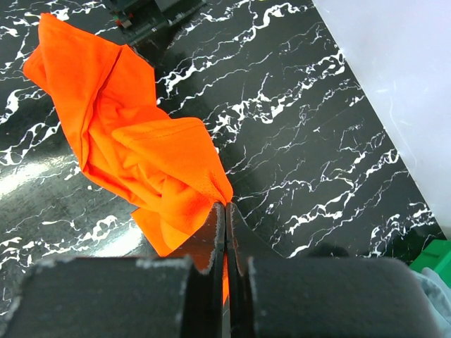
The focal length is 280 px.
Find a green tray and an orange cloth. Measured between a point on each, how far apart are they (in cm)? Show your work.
Green tray: pixel (434, 257), depth ≈ 50.2 cm
Orange cloth: pixel (77, 77), depth ≈ 37.6 cm
Difference in the image plane ≈ 65.3 cm
Depth difference = 50.2 − 37.6 = 12.6 cm
Total distance = √(difference in the image plane² + depth difference²) = √(65.3² + 12.6²) = 66.5 cm
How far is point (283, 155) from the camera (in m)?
0.483
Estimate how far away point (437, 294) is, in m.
0.396
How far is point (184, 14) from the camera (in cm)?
30.7
